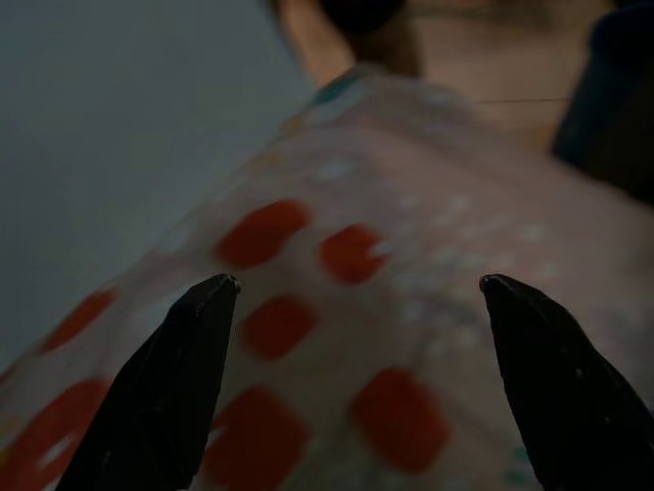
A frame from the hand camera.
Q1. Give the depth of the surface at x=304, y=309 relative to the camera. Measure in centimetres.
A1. 26.8

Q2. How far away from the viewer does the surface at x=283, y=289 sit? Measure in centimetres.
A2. 27.5

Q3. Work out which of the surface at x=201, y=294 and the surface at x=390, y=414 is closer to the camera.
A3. surface at x=201, y=294

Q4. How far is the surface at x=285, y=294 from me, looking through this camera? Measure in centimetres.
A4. 27.3

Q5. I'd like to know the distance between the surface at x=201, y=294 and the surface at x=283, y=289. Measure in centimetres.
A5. 18.3

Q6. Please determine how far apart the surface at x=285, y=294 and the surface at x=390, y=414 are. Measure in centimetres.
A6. 9.9

